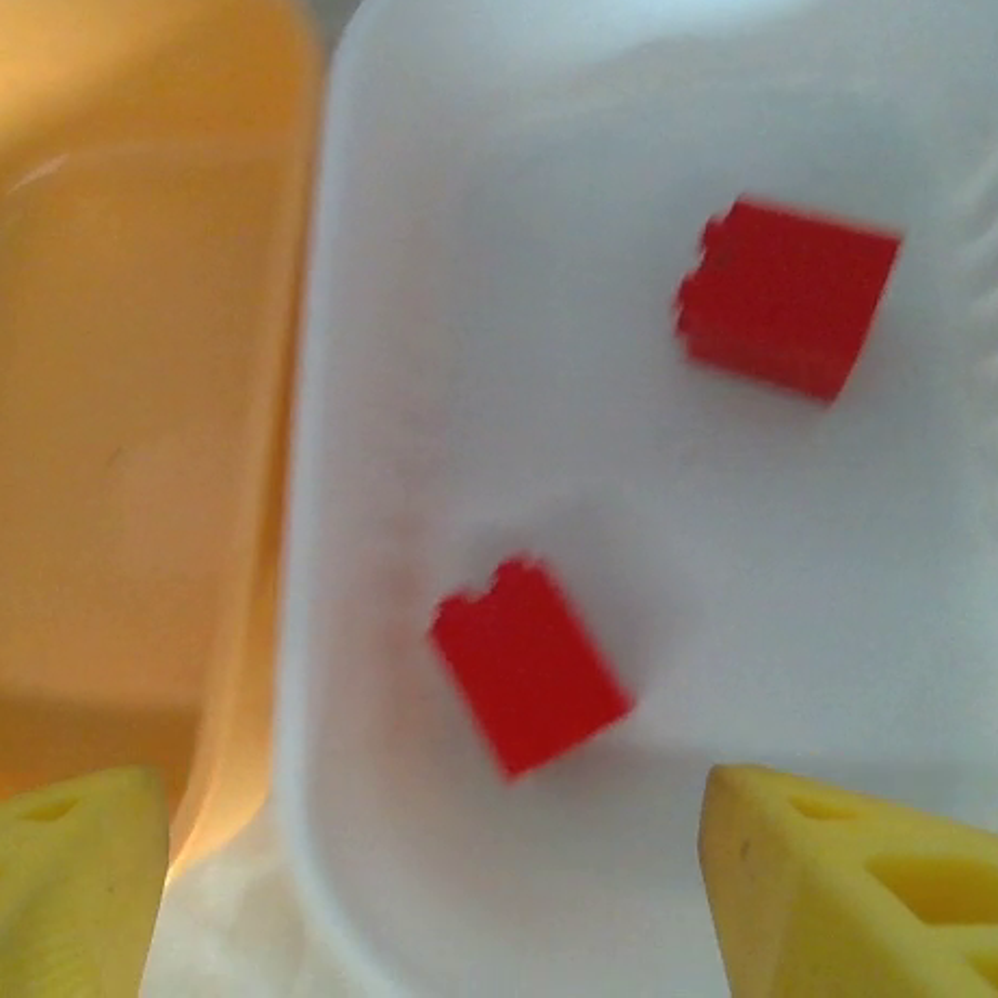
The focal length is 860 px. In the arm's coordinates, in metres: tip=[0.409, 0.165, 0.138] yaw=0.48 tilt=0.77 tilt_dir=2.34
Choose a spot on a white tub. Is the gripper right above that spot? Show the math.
White tub: at (949, 609)
Where the gripper would land: (566, 767)
Gap right in the image ~ 0.090 m
Gap up in the image ~ 0.035 m
Image right, in the arm's axes = (cos(yaw), sin(yaw)) = (cos(0.48), sin(0.48)) = (0.887, 0.462)
Image up, in the arm's axes = (-sin(yaw), cos(yaw)) = (-0.462, 0.887)
Move = gap right * image right + gap up * image up = 0.090 * (0.887, 0.462) + 0.035 * (-0.462, 0.887) = (0.064, 0.073) m
Target = tip + move = (0.409, 0.165) + (0.064, 0.073) = (0.473, 0.238) m
Length of the move = sqrt(0.064**2 + 0.073**2) = 0.097 m
Lined up (within 0.02 m)? 0.097 >= 0.02, so no
